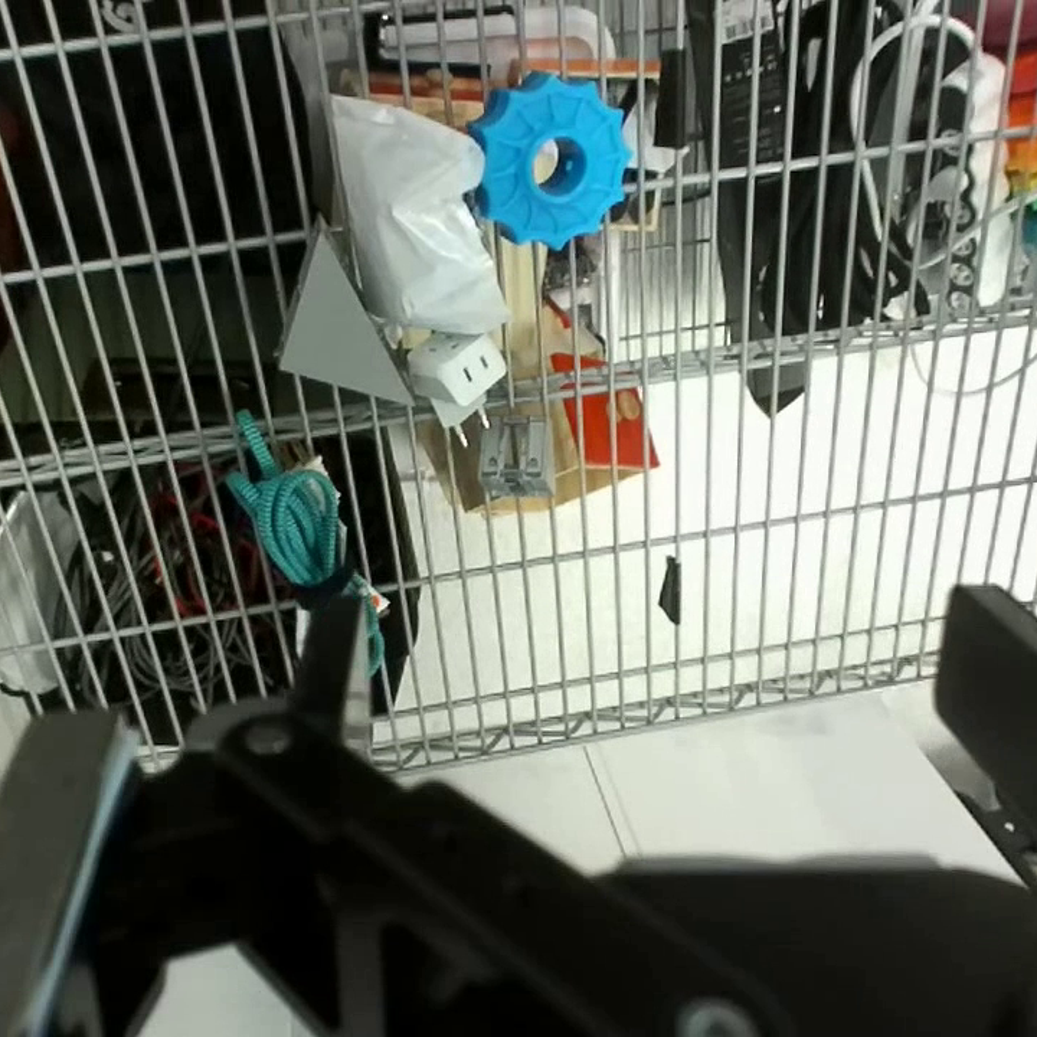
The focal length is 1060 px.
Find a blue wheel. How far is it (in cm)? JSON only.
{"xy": [552, 157], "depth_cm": 52.4}
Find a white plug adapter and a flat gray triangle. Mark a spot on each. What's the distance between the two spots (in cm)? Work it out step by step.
White plug adapter: pixel (460, 372), depth ≈ 55.7 cm
Flat gray triangle: pixel (337, 334), depth ≈ 53.9 cm
Gap across the image ≈ 6.4 cm
Depth gap = 55.7 − 53.9 = 1.8 cm
Distance = √(gap across the image² + depth gap²) = √(6.4² + 1.8²) = 6.6 cm
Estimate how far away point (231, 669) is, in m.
0.720
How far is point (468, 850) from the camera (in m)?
0.089
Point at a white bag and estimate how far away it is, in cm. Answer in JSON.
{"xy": [409, 218], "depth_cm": 50.1}
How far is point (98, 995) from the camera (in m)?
0.093
